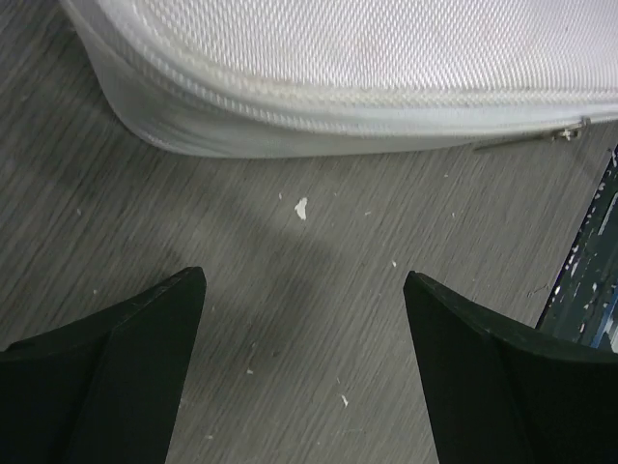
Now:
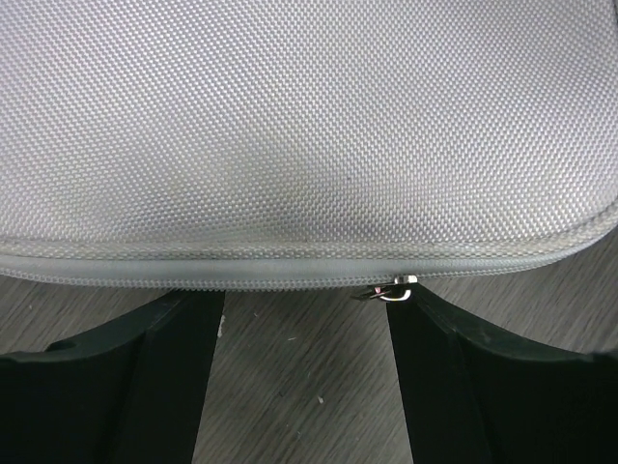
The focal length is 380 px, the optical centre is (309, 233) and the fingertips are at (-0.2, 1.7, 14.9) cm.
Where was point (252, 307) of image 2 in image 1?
[331, 187]
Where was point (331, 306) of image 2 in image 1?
[396, 179]
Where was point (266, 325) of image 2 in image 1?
[346, 203]
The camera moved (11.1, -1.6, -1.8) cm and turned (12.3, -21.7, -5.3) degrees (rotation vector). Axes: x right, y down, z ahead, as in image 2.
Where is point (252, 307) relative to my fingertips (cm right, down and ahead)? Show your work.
Same point in image 1: (331, 187)
Lens distortion: small
Corrected for the turn = (331, 187) rotated by (-12.3, 21.7, 5.3) degrees = (487, 279)
Disparity in x = 487 − 252 = 235 px
Pixels from centre = 487 − 309 = 178 px
Depth = (focal length × move right − pixels from centre × move ahead) ÷ disparity = (380 × 11.1 − 178 × (-1.8)) ÷ 235 = (4218 − (-320.4)) ÷ 235 = 4538.4 ÷ 235 = 19.3 cm
Right of the camera = (x − centre x) × depth ÷ focal length = (252 − 309) × 19.3 ÷ 380 = -2.9 cm
Down from the camera = (y − centre y) × depth ÷ focal length = (307 − 233) × 19.3 ÷ 380 = 3.8 cm
From the fingertips = (right, down, depth) − fingertips = (-2.9, 3.8, 19.3) − (-0.2, 1.7, 14.9) = (-2.7, 2.1, 4.4) cm
Between the fingers? no
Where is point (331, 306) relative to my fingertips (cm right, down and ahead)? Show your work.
Same point in image 1: (396, 179)
Lens distortion: small
Corrected for the turn = (396, 179) rotated by (-12.3, 21.7, 5.3) degrees = (572, 277)
Disparity in x = 572 − 331 = 241 px
Pixels from centre = 572 − 309 = 263 px
Depth = (focal length × move right − pixels from centre × move ahead) ÷ disparity = (380 × 11.1 − 263 × (-1.8)) ÷ 241 = (4218 − (-473.4)) ÷ 241 = 4691.4 ÷ 241 = 19.5 cm
Right of the camera = (x − centre x) × depth ÷ focal length = (331 − 309) × 19.5 ÷ 380 = 1.1 cm
Down from the camera = (y − centre y) × depth ÷ focal length = (306 − 233) × 19.5 ÷ 380 = 3.7 cm
From the fingertips = (right, down, depth) − fingertips = (1.1, 3.7, 19.5) − (-0.2, 1.7, 14.9) = (1.3, 2.0, 4.6) cm
Between the fingers? no
